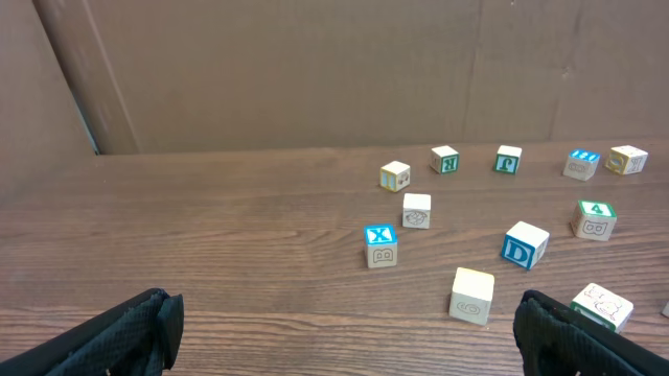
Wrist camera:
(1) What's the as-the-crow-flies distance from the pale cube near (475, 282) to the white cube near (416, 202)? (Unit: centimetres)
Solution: 12.7cm.
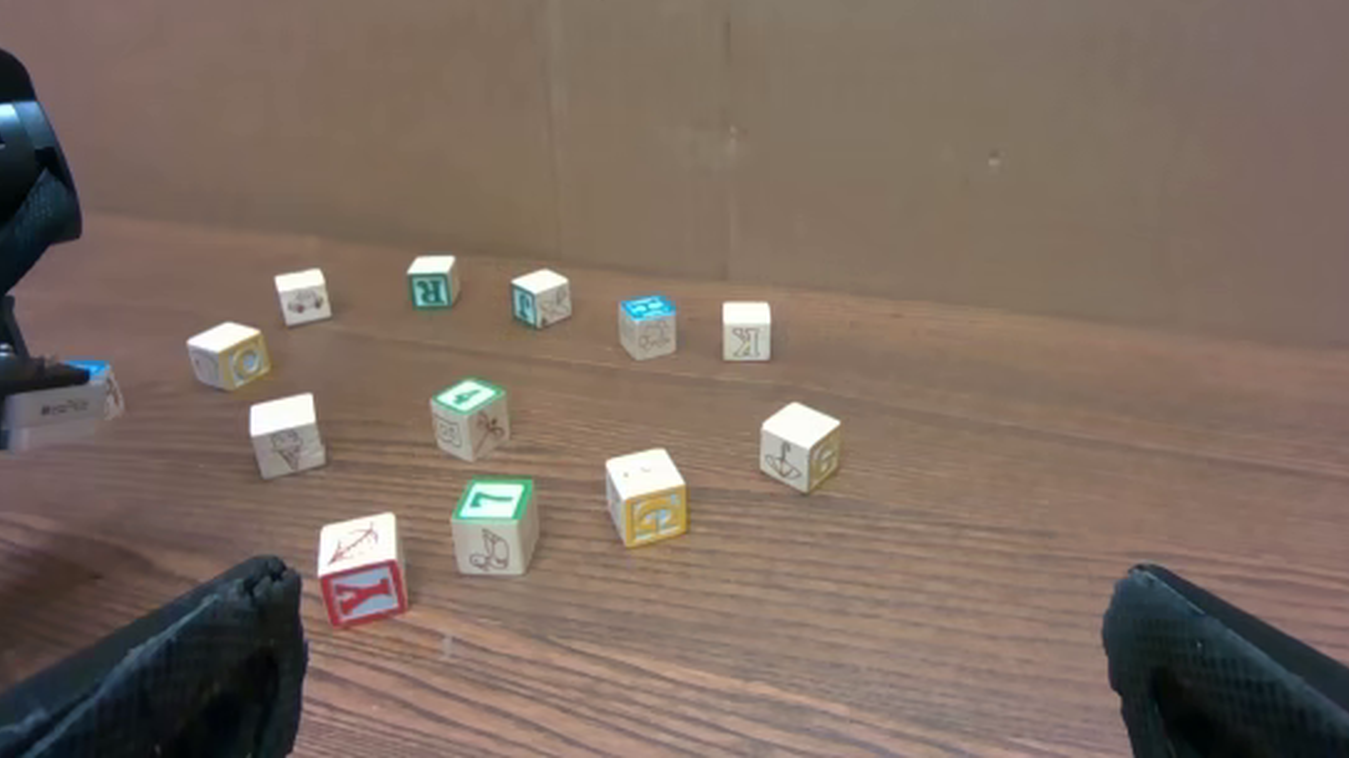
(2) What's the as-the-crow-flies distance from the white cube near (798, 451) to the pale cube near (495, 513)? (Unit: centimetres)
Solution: 14.6cm.
